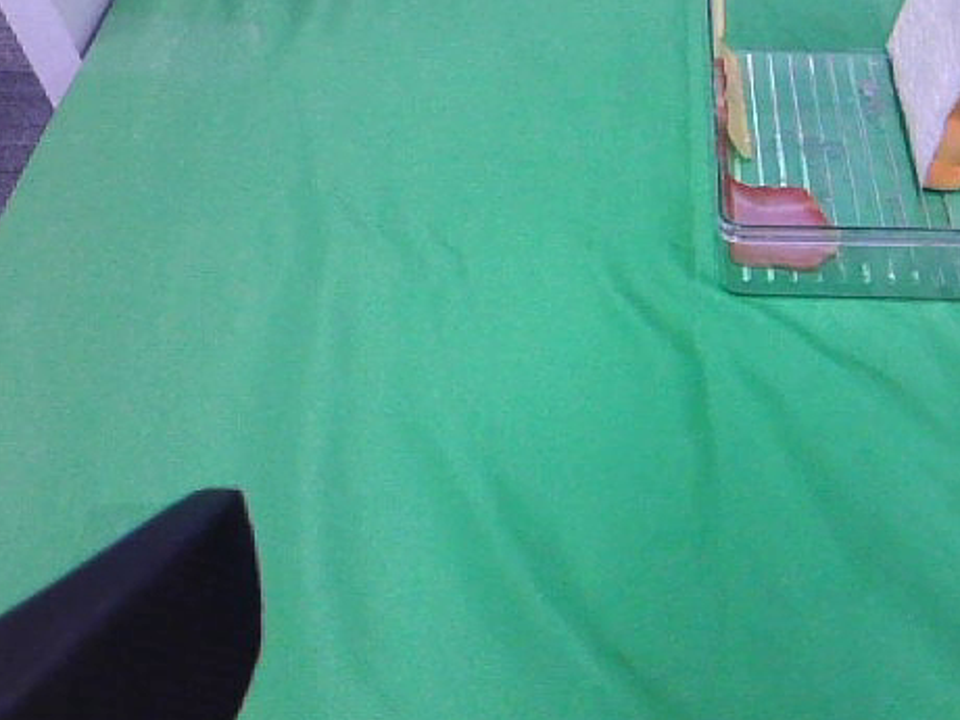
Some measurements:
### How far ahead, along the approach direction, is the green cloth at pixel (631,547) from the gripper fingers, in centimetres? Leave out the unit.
22.2

